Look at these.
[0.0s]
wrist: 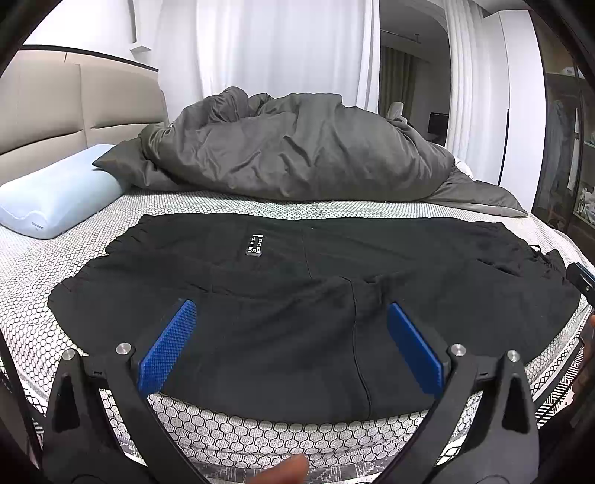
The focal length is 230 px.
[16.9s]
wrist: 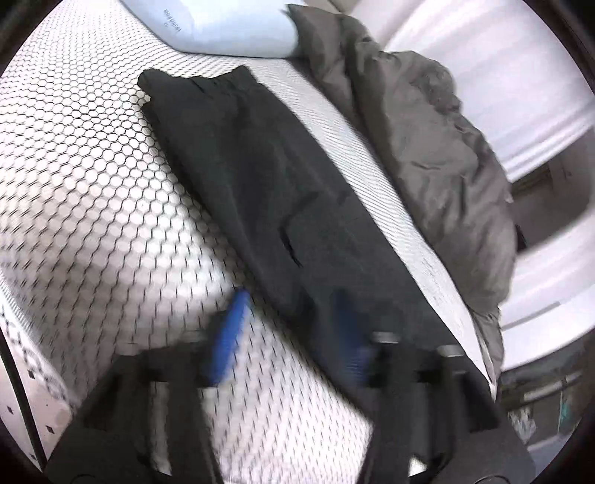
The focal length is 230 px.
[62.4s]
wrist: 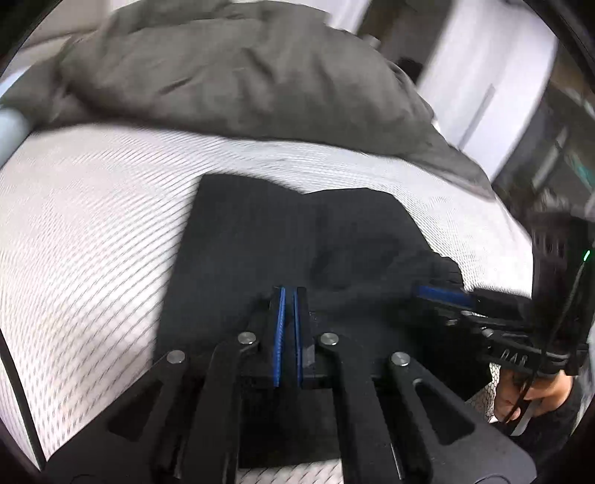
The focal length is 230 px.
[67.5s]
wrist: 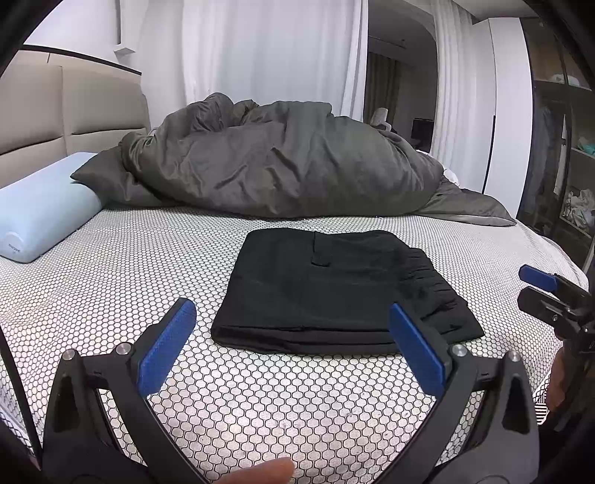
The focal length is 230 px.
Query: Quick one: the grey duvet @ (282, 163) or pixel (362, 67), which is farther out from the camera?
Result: Pixel (362, 67)
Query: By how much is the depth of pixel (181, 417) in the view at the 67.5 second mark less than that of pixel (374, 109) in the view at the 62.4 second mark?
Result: 26.4 cm
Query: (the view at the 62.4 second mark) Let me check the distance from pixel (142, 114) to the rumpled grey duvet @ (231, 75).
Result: Roughly 20.6 cm
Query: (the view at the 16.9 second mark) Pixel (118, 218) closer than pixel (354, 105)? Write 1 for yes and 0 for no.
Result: 1
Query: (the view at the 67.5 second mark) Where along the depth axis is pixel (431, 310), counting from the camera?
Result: Roughly 29.6 cm
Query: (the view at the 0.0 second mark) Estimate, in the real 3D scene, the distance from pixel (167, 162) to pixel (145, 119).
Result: Roughly 118.4 cm
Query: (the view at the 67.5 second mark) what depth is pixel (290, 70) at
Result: Roughly 140.4 cm
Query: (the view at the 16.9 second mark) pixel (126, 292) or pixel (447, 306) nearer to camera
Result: Pixel (126, 292)
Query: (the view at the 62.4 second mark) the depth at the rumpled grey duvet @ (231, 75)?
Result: Roughly 37.3 cm
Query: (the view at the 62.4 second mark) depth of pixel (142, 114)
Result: Roughly 36.7 cm
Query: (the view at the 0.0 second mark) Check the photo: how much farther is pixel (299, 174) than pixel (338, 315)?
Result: Roughly 33.8 cm
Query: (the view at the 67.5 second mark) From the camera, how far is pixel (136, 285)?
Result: Roughly 34.6 cm
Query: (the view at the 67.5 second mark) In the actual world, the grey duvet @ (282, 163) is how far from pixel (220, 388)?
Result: Roughly 62.6 cm
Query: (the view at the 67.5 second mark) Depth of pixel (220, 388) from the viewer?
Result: Roughly 21.7 cm
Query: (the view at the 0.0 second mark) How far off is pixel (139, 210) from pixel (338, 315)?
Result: Roughly 60.2 cm
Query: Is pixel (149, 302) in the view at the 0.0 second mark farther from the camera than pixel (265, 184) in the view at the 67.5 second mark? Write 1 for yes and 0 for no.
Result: 0
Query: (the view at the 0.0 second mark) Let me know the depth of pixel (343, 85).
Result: Roughly 160.7 cm
